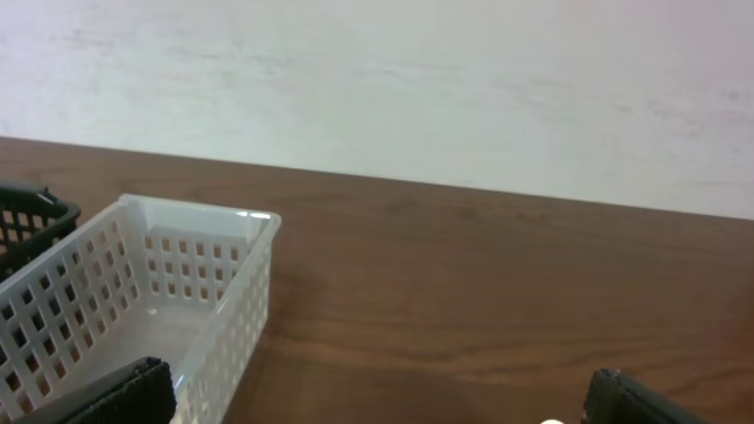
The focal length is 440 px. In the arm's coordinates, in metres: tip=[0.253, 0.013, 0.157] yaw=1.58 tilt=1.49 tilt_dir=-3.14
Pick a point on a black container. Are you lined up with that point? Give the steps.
Black container: at (7, 220)
Spot straight below the gripper: below the image
Offset right in the image: about -0.271 m
Offset up in the image: about 0.223 m
Image right, in the arm's axes = (cos(yaw), sin(yaw)) = (cos(1.58), sin(1.58)) = (-0.009, 1.000)
Image up, in the arm's axes = (-sin(yaw), cos(yaw)) = (-1.000, -0.009)
Move = offset right * image right + offset up * image up = -0.271 * (-0.009, 1.000) + 0.223 * (-1.000, -0.009) = (-0.221, -0.273) m
Target = tip + move = (0.253, 0.013) + (-0.221, -0.273) = (0.032, -0.260) m
Distance to move = sqrt((-0.221)^2 + (-0.273)^2) = 0.351 m
Lined up (within 0.02 m)? 0.351 >= 0.02, so no
